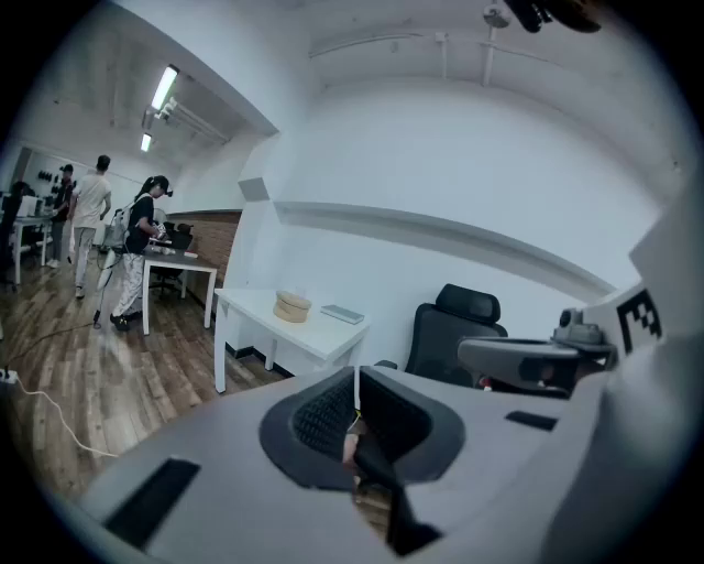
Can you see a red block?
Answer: No.
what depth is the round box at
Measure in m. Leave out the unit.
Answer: 0.702
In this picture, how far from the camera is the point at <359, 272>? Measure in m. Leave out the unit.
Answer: 1.135
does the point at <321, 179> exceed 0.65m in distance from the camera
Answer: Yes.
